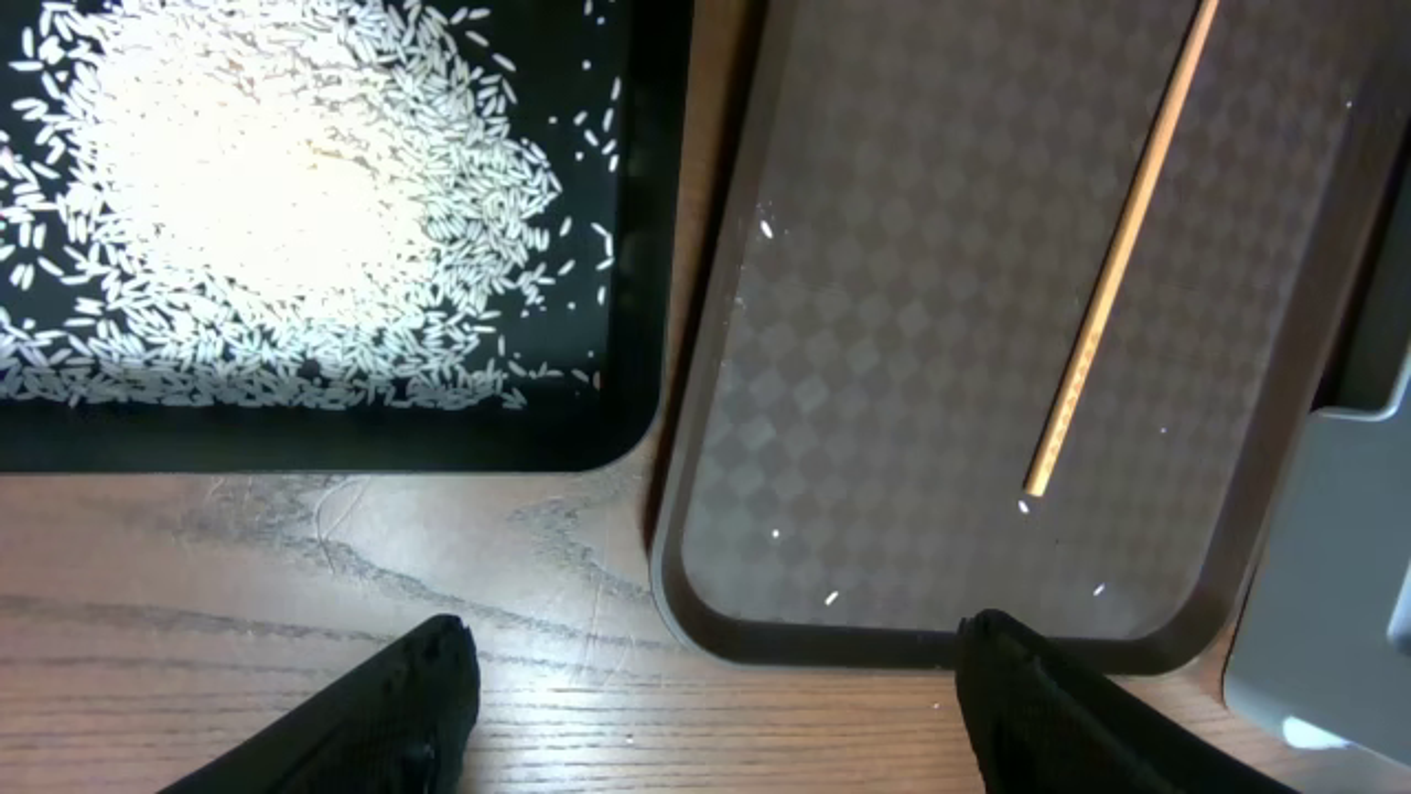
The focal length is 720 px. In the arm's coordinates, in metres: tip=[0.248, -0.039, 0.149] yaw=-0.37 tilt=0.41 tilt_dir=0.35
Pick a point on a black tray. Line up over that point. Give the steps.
Black tray: pixel (580, 426)
Where the gripper would land: (568, 424)
Gap right in the picture ≈ 0.005 m
Gap up in the picture ≈ -0.002 m
Picture right, in the arm's axes = (cos(yaw), sin(yaw)) = (cos(-0.37), sin(-0.37)) = (0.932, -0.362)
Picture up, in the arm's axes = (-sin(yaw), cos(yaw)) = (0.362, 0.932)
Move = gap right × picture right + gap up × picture up = 0.005 × (0.932, -0.362) + (-0.002) × (0.362, 0.932) = (0.004, -0.004) m
Goal = tip + move = (0.248, -0.039) + (0.004, -0.004) = (0.252, -0.043) m
Distance to move = √(0.004² + (-0.004)²) = 0.006 m
Lined up to begin with (within 0.02 m)? 0.006 < 0.02, so yes
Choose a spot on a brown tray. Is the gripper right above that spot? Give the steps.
Brown tray: pixel (949, 124)
Where the gripper would land: (568, 424)
Gap right in the picture ≈ 0.140 m
Gap up in the picture ≈ 0.101 m
Picture right, in the arm's axes = (cos(yaw), sin(yaw)) = (cos(-0.37), sin(-0.37)) = (0.932, -0.362)
Picture up, in the arm's axes = (-sin(yaw), cos(yaw)) = (0.362, 0.932)
Move = gap right × picture right + gap up × picture up = 0.140 × (0.932, -0.362) + 0.101 × (0.362, 0.932) = (0.167, 0.043) m
Goal = tip + move = (0.248, -0.039) + (0.167, 0.043) = (0.415, 0.004) m
Distance to move = √(0.167² + 0.043²) = 0.172 m
Lined up (within 0.02 m)? 0.172 ≥ 0.02, so no
